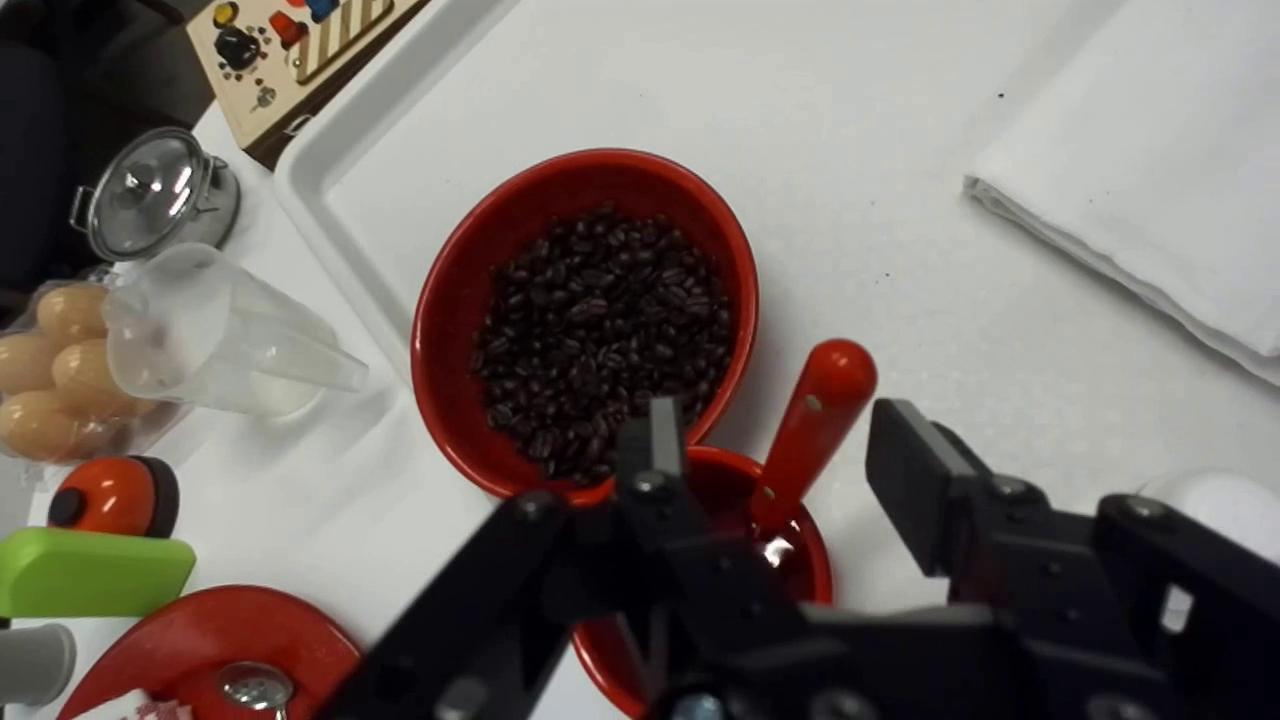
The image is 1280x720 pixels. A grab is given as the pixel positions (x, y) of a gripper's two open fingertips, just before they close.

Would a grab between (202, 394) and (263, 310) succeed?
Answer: No

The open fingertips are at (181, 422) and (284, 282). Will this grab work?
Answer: Yes

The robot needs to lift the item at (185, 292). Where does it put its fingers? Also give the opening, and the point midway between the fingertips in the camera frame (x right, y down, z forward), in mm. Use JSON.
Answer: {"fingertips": [[175, 420], [285, 286]], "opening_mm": 90, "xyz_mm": [-214, -4, 384]}

